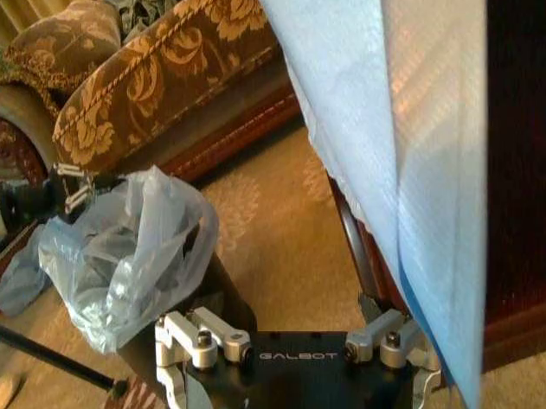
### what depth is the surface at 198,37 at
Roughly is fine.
0.84 metres

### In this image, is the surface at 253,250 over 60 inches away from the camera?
no

